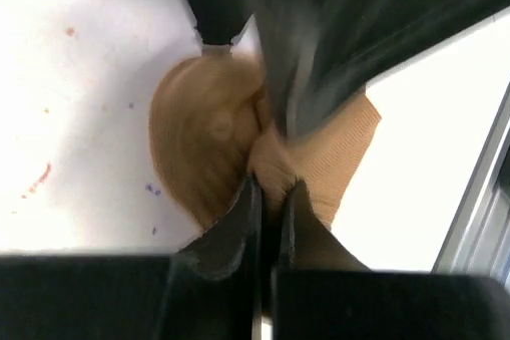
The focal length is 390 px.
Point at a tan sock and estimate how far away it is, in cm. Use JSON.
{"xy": [208, 135], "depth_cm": 14.7}
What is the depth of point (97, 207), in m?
0.140
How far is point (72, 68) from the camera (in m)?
0.133
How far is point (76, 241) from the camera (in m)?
0.137
